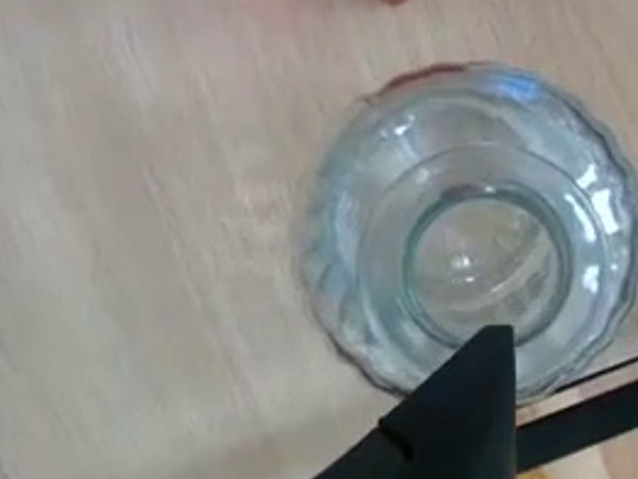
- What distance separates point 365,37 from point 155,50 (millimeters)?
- roughly 51 millimeters
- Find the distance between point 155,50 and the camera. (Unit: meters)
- roughly 0.206 meters
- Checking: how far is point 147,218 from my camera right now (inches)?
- roughly 8.4 inches
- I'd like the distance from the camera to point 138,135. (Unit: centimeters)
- roughly 20.9 centimeters
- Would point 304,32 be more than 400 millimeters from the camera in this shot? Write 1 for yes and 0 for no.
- 0
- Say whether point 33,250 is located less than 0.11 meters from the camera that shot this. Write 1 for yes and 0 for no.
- 0
